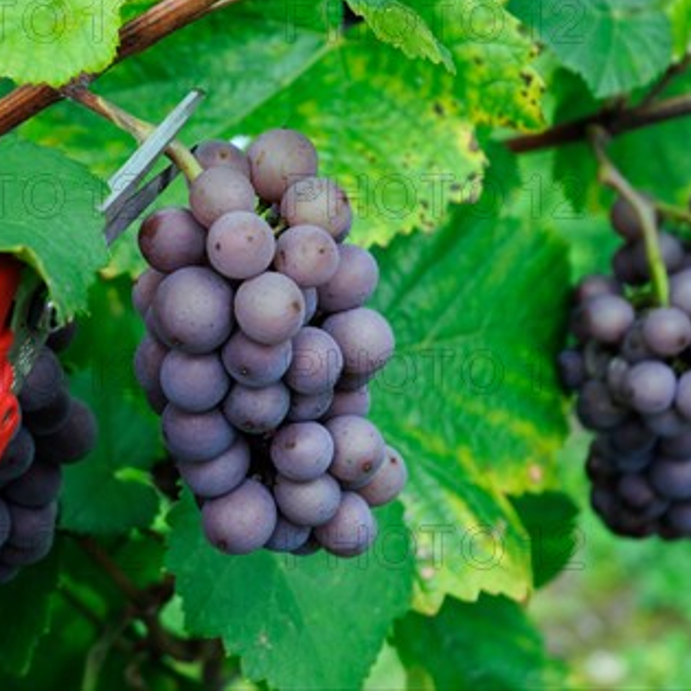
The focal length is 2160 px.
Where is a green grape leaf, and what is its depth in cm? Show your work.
Location: (472, 393)
Endpoints: (468, 595), (485, 200)
Apparent size = √((485 − 468)² + (595 − 200)²) = 395 px
True size ≈ 11.1 cm
Depth = focal length × true size ÷ apparent size = 2160 × 11.1 ÷ 395 = 60.7 cm
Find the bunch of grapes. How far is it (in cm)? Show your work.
Location: (266, 354)
Endpoints: (235, 148), (297, 551)
Apparent size = √((297 − 235)² + (551 − 148)²) = 408 px
True size ≈ 8.3 cm
Depth = focal length × true size ÷ apparent size = 2160 × 8.3 ÷ 408 = 43.9 cm
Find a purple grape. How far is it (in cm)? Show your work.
Location: (196, 310)
Endpoints: (185, 268), (205, 352)
Apparent size = √((205 − 185)² + (352 − 268)²) = 86 px
True size ≈ 1.7 cm
Depth = focal length × true size ÷ apparent size = 2160 × 1.7 ÷ 86 = 42.7 cm
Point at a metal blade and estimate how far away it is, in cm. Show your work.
Location: (148, 154)
Endpoints: (104, 213), (198, 91)
Apparent size = √((198 − 104)² + (213 − 91)²) = 154 px
True size ≈ 3.2 cm
Depth = focal length × true size ÷ apparent size = 2160 × 3.2 ÷ 154 = 44.9 cm
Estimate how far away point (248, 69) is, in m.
0.563
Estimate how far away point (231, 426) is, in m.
0.447
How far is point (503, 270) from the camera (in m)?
0.616
